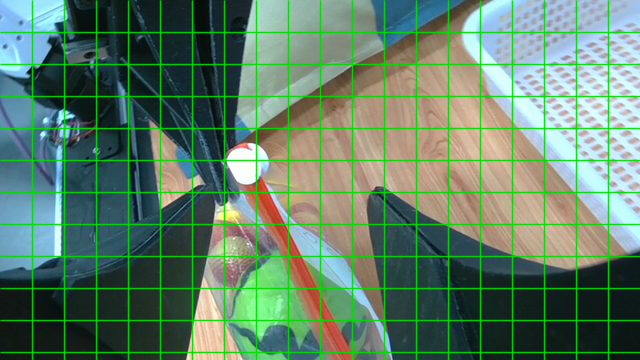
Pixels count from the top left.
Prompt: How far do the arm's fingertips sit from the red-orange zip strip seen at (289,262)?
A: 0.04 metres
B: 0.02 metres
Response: A

